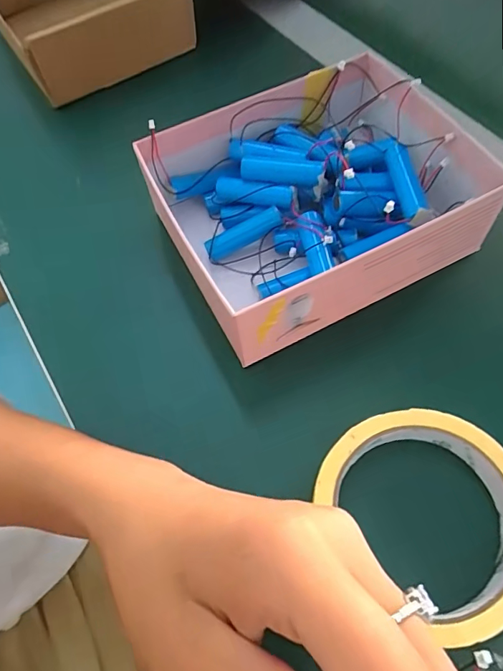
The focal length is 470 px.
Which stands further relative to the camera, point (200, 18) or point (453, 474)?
point (200, 18)

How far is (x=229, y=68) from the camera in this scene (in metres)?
0.42

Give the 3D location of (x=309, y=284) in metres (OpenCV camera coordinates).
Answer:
(0.027, -0.024, 0.220)

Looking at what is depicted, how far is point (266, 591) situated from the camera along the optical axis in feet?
0.37

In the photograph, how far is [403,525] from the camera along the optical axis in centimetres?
24.1

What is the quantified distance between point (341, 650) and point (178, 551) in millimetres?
52

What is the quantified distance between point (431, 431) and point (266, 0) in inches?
15.33

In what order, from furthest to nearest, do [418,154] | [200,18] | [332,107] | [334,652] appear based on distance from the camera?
[200,18] → [332,107] → [418,154] → [334,652]

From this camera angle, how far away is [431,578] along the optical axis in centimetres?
23.3

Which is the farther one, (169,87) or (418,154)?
(169,87)

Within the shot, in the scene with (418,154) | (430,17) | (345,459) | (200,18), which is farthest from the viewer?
(430,17)

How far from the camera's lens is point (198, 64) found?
41.5 cm

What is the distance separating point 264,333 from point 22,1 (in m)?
0.45

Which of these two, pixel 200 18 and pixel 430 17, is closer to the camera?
pixel 200 18

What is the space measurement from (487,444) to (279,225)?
162mm

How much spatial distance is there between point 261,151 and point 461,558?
248 mm

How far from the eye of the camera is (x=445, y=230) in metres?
0.24

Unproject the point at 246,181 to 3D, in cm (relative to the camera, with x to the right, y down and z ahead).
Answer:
(-0.3, -9.6, 29.0)

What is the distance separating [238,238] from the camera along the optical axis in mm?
289

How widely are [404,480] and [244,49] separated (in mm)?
384

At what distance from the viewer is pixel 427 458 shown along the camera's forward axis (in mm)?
237

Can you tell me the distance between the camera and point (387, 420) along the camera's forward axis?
0.737 ft

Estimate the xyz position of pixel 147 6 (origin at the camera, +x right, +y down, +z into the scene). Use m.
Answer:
(-0.078, -0.250, 0.352)
